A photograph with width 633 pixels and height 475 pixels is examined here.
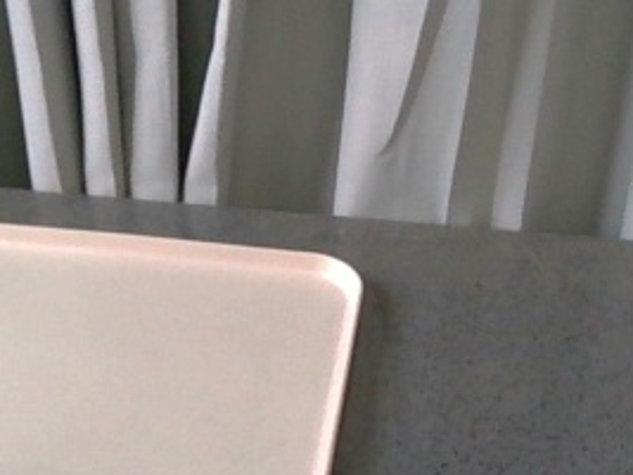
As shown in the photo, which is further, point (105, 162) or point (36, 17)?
point (105, 162)

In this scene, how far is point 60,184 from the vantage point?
2.152ft

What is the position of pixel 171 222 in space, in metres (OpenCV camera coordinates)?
(-0.097, -0.010, 0.629)

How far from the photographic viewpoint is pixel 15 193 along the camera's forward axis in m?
0.657

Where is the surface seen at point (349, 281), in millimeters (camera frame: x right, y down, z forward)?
(19, 26, 557)

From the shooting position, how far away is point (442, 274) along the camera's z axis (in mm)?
583

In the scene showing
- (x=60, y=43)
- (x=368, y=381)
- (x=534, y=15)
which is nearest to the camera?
(x=368, y=381)

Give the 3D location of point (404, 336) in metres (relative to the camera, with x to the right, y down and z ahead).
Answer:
(0.048, 0.055, 0.526)

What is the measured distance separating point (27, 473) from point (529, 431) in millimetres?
241

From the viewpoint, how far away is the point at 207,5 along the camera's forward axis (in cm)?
58.7

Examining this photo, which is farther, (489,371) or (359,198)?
(359,198)

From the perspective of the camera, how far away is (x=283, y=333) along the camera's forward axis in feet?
1.717

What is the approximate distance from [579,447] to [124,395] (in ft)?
0.739

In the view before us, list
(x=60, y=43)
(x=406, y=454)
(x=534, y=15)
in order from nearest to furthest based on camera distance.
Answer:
(x=406, y=454), (x=534, y=15), (x=60, y=43)

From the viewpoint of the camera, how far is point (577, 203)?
25.10 inches

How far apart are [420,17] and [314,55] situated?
88 millimetres

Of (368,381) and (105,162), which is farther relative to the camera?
(105,162)

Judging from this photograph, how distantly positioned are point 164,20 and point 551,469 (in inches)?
13.54

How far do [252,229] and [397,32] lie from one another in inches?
6.25

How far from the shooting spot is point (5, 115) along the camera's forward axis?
66.6cm

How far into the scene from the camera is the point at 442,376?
1.634ft

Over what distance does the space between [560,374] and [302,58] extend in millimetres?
255

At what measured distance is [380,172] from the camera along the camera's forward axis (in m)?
0.616
